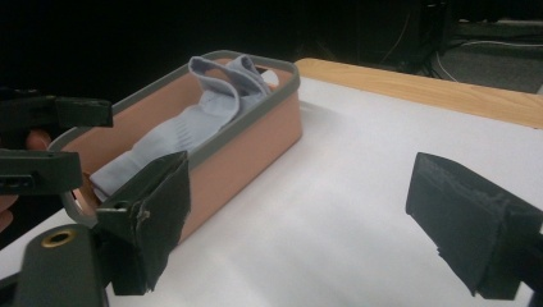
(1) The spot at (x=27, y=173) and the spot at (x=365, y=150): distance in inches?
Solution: 11.5 inches
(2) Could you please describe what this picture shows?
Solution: A light grey-blue piece of fabric lies in a pink bin with a grey rim on a white table with a wooden edge, with dark gripper fingers in the foreground.
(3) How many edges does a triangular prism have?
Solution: Nine edges
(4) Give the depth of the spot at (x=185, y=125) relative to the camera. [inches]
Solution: 12.7 inches
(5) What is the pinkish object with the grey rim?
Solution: It is an open rectangular bin.
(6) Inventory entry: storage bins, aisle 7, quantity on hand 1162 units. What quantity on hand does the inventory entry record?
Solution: 1162 units
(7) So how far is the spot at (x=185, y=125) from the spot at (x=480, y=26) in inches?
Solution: 81.9 inches
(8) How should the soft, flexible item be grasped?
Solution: Pinch a raised fold gently.
